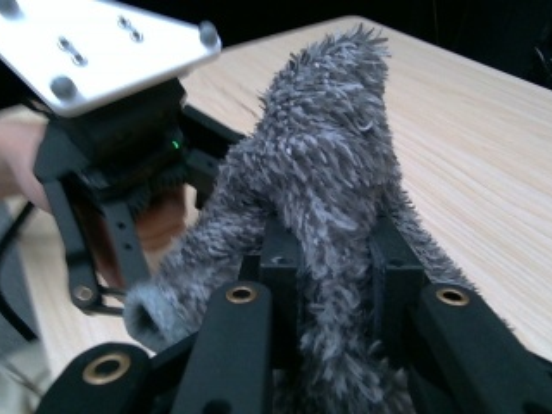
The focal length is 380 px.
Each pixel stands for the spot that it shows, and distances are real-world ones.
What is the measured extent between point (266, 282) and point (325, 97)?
4.4 cm

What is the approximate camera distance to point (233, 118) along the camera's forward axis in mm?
443

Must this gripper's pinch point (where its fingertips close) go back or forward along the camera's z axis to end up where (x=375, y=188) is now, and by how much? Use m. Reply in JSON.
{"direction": "back", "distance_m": 0.025}

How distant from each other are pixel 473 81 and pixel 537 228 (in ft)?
0.882

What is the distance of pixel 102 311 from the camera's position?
151 mm

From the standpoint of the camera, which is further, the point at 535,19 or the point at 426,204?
the point at 535,19

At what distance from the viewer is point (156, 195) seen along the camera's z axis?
19.8 cm

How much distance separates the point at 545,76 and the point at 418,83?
1.469 metres

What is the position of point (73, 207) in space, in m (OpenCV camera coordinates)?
(-0.087, 0.000, 0.164)

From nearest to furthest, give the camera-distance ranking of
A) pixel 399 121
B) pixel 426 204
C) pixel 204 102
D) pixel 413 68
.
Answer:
pixel 426 204 → pixel 399 121 → pixel 204 102 → pixel 413 68

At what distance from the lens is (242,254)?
9.2 centimetres

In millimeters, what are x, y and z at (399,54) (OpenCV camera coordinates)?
(188, -232, 562)

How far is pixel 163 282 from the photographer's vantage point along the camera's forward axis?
0.301 ft

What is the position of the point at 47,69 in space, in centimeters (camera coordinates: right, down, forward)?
(-6.9, -4.1, 11.5)

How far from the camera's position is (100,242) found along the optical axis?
17.6 centimetres

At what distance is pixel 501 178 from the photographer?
0.348 meters

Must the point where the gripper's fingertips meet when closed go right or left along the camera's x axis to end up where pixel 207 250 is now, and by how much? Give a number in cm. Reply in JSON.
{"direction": "left", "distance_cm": 2.9}

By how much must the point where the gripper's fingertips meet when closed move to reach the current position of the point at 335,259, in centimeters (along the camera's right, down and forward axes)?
(0.0, 0.5, -3.3)

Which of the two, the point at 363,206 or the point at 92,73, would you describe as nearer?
the point at 363,206

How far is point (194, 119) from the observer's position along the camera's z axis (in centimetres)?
18.6

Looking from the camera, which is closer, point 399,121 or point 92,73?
point 92,73

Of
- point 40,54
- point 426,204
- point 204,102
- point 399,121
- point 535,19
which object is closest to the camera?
point 40,54

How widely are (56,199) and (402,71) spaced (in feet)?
1.607

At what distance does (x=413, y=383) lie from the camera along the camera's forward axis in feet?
0.222

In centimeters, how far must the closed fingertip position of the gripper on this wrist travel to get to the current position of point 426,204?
24.7

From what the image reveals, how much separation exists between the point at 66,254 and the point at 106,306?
0.084 feet

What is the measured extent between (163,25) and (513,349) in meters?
0.137
